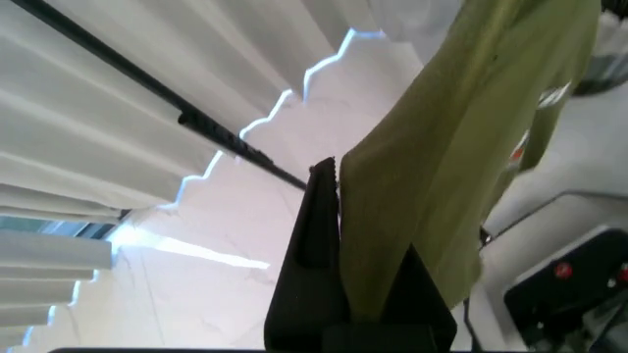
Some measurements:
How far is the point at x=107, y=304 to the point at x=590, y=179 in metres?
From the point at x=107, y=304 to the point at x=590, y=179 it is 2.05m.
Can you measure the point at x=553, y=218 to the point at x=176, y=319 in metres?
The distance of the point at x=553, y=218 from the point at x=176, y=319 is about 1.41m.
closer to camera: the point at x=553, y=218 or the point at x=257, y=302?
Of the point at x=553, y=218 and the point at x=257, y=302, the one in front from the camera's view is the point at x=553, y=218.
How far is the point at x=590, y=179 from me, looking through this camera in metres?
The point at x=590, y=179 has a depth from the camera of 0.89m.
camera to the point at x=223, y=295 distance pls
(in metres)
Looking through the camera, the point at x=223, y=295 is about 1.31m away.
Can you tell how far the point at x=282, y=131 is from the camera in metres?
From the lens, the point at x=282, y=131 is about 1.44m away.
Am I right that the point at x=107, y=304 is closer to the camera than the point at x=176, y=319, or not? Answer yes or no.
No
